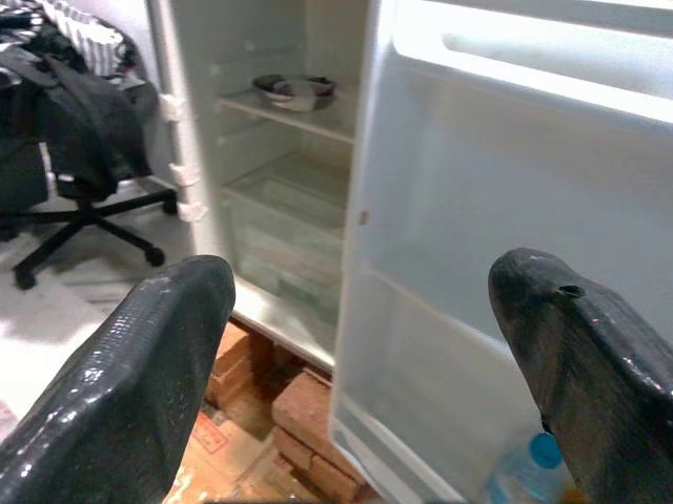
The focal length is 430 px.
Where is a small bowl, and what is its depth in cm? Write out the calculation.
Location: (298, 93)
Opposite edges: (256, 92), (333, 94)
Size in pixels = √((333 − 256)² + (94 − 92)²) = 77 px
Actual size ≈ 13.6 cm
Distance = focal length × actual size ÷ size in pixels = 430 × 13.6 ÷ 77 = 75.9 cm
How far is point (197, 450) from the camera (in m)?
0.905
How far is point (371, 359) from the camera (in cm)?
56.9
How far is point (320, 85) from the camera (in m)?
0.746
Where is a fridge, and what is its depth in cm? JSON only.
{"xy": [428, 191], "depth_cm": 42.9}
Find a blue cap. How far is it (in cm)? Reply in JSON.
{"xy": [538, 446], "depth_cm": 42.5}
